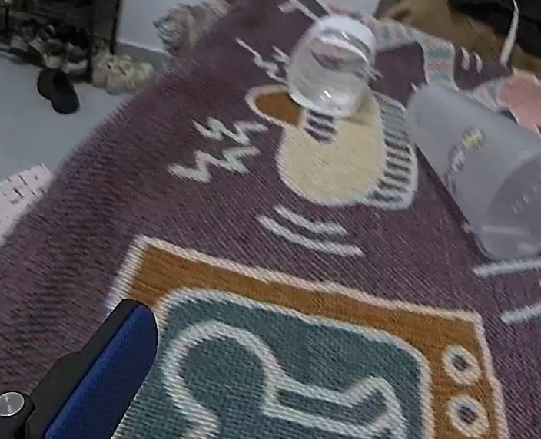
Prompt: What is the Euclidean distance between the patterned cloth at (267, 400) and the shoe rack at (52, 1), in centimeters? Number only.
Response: 183.0

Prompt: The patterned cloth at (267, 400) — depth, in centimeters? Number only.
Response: 17.8

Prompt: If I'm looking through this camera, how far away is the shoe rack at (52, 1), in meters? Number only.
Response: 1.538

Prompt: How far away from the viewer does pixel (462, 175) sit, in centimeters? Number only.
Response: 27.7

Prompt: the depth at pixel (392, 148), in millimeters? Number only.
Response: 356

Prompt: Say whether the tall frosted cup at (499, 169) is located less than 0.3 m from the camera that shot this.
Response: Yes

